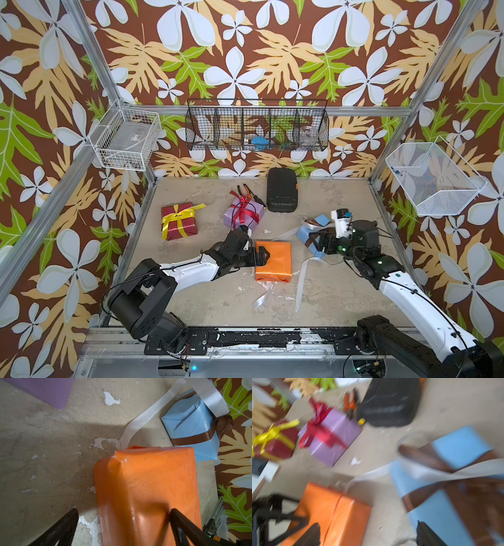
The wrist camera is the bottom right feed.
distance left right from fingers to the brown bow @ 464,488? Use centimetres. Right by 11.5 centimetres.
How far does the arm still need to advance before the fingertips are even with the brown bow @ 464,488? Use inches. 2.3 inches.
